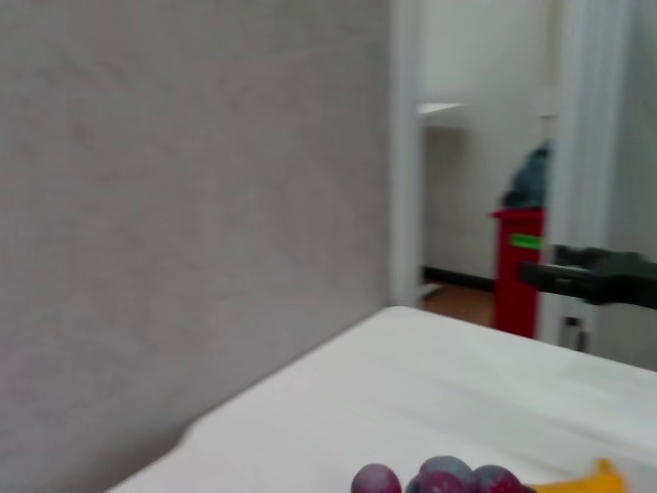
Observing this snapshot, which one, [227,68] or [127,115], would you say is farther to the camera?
[227,68]

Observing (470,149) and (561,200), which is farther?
(470,149)

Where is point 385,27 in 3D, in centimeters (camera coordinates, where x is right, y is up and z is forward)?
(8.6, 29.9, 84.8)

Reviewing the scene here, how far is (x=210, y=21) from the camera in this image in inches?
24.22

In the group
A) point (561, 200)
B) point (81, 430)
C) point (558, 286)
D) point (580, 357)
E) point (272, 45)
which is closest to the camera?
point (558, 286)

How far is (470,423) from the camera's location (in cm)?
69.1

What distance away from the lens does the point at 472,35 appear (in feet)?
8.579

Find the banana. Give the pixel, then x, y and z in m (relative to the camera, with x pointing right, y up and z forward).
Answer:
(590, 479), at (0.243, -0.208, 0.570)

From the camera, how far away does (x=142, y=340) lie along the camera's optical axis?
620 millimetres

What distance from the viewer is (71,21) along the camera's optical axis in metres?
0.506

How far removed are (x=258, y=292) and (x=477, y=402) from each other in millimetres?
287

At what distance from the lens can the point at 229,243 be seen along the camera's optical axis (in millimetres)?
693

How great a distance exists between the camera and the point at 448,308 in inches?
110.90

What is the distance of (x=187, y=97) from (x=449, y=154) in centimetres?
235.8

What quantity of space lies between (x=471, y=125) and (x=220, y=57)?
2250mm

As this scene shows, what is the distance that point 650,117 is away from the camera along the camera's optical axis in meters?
1.373

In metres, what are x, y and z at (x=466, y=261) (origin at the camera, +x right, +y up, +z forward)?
(0.682, -0.057, 2.949)

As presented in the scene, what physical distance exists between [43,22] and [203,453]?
1.434ft
